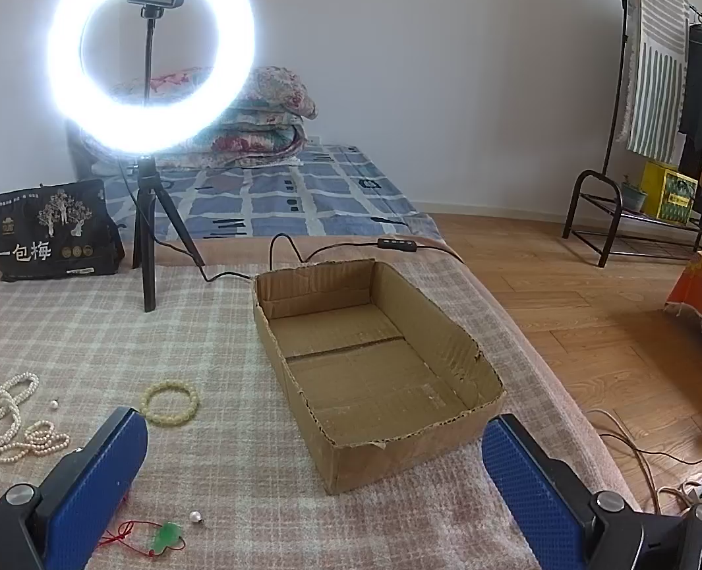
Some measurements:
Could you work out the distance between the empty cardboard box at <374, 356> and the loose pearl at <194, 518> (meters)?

About 0.25 meters

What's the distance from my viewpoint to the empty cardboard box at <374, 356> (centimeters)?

About 44 centimeters

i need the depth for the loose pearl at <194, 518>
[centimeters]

About 25 centimeters

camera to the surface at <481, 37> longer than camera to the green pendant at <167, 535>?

Yep

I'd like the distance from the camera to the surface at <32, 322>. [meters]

About 0.41 meters

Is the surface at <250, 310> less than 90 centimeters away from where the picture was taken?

Yep

